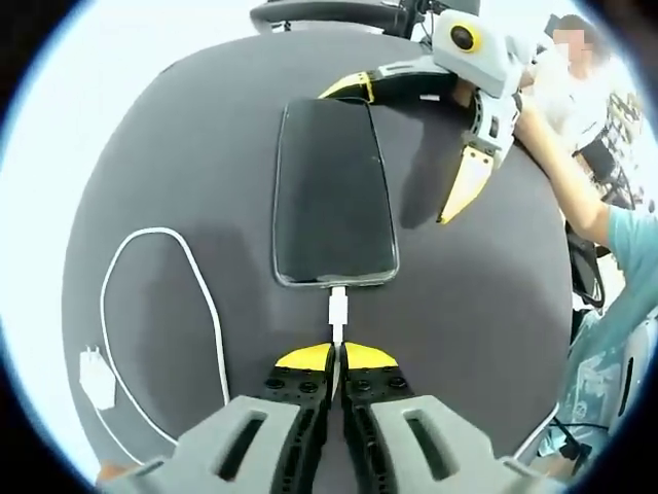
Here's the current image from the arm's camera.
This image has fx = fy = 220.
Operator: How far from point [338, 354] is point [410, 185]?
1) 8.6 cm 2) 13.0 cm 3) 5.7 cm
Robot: 2
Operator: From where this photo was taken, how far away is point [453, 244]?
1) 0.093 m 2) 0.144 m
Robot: 2
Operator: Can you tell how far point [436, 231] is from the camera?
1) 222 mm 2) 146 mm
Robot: 2
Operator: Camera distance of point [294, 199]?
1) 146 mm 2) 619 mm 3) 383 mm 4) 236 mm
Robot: 1
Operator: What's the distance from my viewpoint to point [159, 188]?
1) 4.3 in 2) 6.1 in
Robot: 2
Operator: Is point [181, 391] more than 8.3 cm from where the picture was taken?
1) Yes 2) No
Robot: 1
